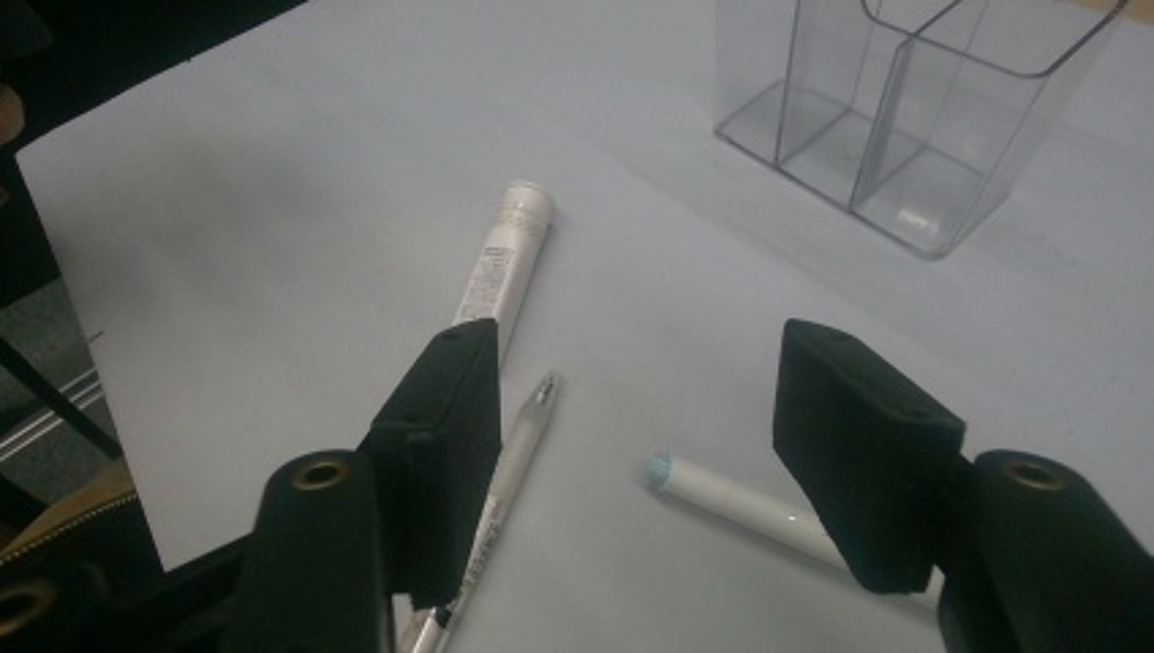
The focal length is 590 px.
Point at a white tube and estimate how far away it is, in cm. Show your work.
Pixel: (502, 270)
Edges: (480, 259), (529, 276)
Span in pixels = √((529 - 480)² + (276 - 259)²) = 52 px
True span ≈ 2.2 cm
Depth = focal length × true span / span in pixels = 590 × 2.2 / 52 = 25.0 cm
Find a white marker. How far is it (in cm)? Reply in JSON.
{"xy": [755, 510], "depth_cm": 19.3}
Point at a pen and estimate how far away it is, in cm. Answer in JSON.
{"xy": [532, 423], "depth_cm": 22.7}
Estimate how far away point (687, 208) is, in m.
0.280
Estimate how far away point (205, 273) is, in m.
0.301
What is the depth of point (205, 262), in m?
0.305
